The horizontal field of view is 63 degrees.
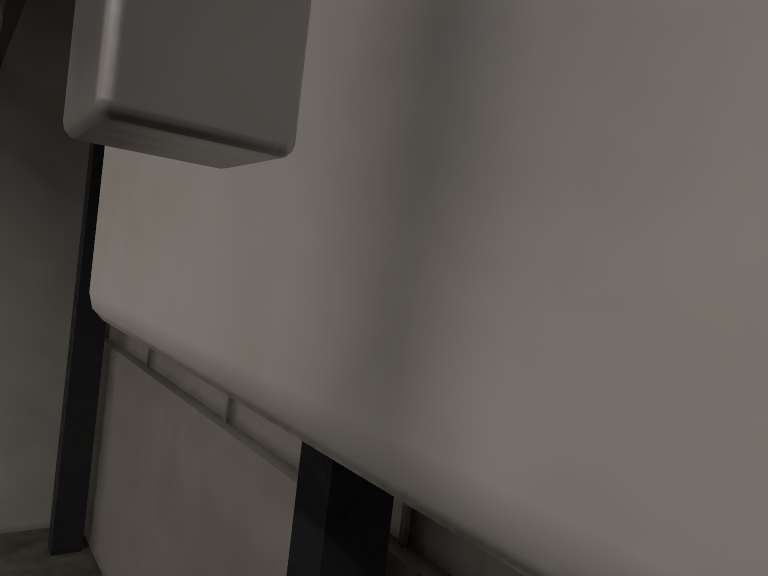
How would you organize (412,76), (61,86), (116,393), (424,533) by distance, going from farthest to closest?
(61,86) → (116,393) → (424,533) → (412,76)

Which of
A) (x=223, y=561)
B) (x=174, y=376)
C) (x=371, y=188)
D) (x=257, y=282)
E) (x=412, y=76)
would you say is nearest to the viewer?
(x=412, y=76)

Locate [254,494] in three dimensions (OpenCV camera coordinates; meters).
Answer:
(-0.377, 0.600, 1.828)

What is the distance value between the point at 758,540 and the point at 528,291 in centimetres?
10.2

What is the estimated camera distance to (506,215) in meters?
0.241

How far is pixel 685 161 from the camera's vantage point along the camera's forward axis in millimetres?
184

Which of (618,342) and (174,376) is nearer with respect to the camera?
(618,342)

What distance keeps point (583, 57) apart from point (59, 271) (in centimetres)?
379.7

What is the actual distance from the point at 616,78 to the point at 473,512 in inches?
6.60

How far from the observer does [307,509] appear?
1.195m

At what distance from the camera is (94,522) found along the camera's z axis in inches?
133.22

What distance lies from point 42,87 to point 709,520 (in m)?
3.925

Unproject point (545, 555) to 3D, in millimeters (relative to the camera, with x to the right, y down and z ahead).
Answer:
(56, 93, 219)

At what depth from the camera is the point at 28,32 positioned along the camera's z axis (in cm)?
333.2

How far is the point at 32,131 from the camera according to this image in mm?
3382

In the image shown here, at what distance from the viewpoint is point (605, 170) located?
206mm

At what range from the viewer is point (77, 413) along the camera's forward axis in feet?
10.820

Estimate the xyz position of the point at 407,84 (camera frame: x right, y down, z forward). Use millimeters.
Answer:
(11, -97, 300)

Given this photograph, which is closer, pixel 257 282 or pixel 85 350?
pixel 257 282

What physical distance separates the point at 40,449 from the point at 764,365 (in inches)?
158.97

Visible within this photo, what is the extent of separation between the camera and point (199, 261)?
51.7 centimetres

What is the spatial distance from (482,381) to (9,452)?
3.926 m

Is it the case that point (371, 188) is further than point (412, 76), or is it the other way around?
point (371, 188)
